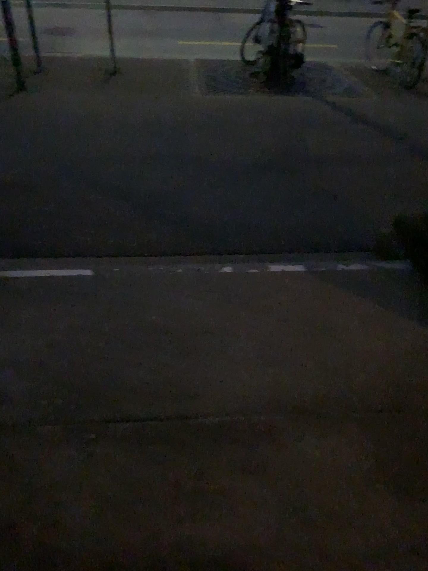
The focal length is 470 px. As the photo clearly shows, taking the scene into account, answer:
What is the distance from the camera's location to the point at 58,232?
9.68 feet

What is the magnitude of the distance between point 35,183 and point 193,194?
3.90 feet

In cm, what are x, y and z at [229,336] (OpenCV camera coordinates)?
(7, 24, 198)

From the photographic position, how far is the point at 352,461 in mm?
1511

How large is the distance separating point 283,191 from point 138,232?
1.19 metres

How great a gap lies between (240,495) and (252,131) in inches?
153

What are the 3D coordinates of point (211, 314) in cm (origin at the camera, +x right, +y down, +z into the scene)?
(-1, 16, 209)

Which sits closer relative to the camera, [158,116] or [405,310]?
[405,310]

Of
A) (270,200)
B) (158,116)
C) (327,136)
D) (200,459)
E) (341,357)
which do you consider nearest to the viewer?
(200,459)

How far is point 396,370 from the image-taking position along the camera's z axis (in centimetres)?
184

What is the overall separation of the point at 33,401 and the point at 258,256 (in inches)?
53.8

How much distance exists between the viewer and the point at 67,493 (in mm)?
1404

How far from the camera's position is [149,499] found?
1.39m

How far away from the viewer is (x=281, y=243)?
288 centimetres

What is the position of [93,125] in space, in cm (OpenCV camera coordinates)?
(-118, -152, 464)

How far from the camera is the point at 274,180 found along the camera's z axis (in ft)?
12.1

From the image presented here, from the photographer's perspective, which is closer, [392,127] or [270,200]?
[270,200]

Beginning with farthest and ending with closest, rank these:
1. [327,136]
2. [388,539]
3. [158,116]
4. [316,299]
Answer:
[158,116] → [327,136] → [316,299] → [388,539]

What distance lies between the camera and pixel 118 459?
1.50 m

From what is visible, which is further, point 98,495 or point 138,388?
point 138,388

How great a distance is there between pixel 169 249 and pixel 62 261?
25.4 inches

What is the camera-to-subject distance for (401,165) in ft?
13.2

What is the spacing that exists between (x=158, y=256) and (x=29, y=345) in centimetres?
95
